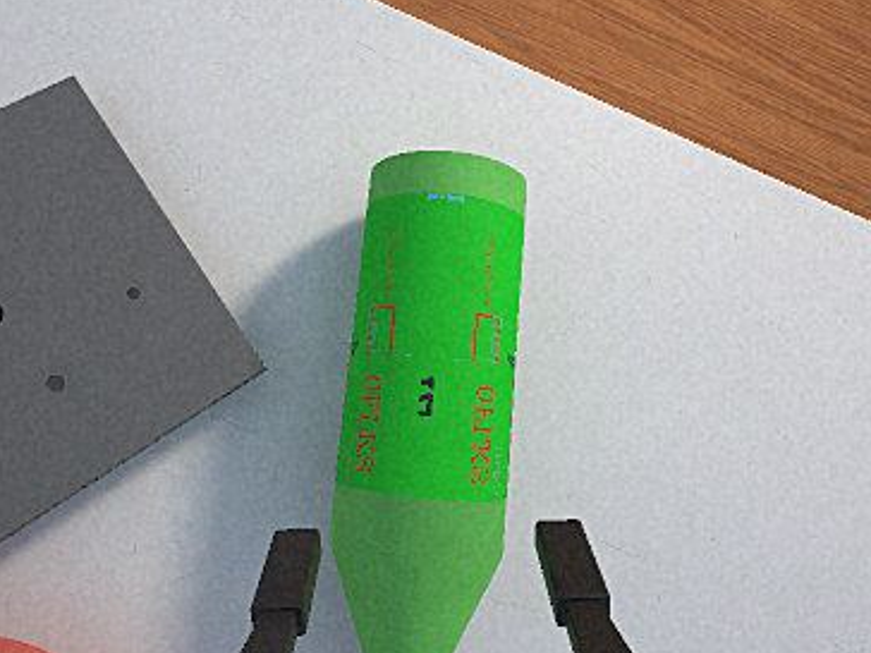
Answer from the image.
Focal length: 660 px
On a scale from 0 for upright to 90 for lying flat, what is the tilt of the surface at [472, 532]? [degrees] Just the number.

68

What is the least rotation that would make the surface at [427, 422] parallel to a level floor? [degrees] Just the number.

14

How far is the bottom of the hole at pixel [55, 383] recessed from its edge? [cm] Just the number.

0.3

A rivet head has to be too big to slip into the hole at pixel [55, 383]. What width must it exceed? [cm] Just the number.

0.6

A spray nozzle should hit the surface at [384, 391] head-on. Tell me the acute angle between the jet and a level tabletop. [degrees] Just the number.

46

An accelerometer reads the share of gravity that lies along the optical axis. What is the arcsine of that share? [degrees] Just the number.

73

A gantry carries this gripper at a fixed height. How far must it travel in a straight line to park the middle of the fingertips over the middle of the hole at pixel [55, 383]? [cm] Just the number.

11.0

